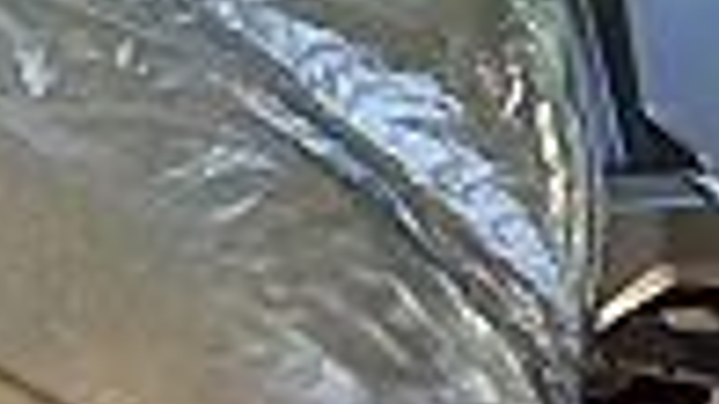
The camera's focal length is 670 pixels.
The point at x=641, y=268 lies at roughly 28.3 cm from the camera.
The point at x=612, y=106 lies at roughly 53.7 cm from the camera.
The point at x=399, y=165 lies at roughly 14.2 cm from the camera.
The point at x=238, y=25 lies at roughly 15.7 cm from the camera.
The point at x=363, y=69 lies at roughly 15.1 cm from the camera.
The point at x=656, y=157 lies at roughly 51.4 cm from the camera.
